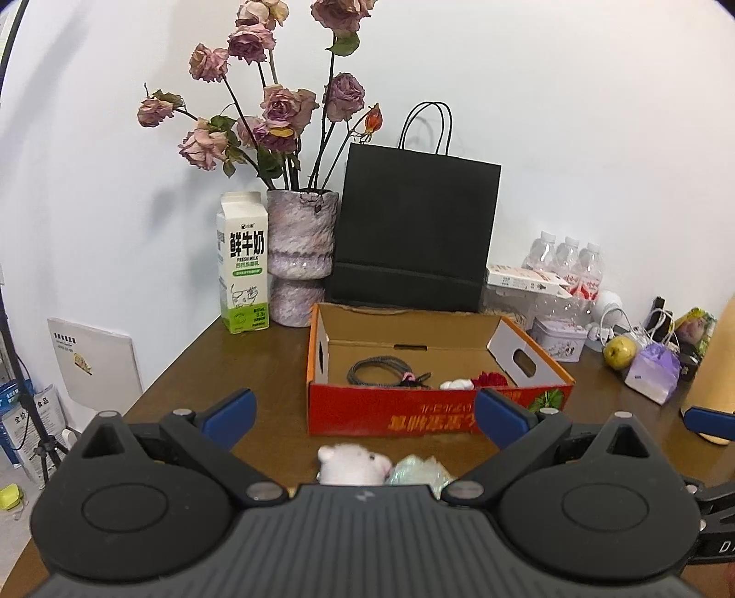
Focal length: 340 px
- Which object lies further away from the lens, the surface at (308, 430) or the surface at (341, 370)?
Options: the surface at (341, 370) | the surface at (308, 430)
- the surface at (341, 370)
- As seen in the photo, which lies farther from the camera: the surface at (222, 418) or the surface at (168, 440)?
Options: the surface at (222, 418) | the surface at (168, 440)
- the surface at (222, 418)
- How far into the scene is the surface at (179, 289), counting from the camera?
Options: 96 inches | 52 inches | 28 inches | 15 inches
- 28 inches
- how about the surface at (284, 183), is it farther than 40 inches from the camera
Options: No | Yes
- No
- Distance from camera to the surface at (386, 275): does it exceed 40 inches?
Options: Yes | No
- No
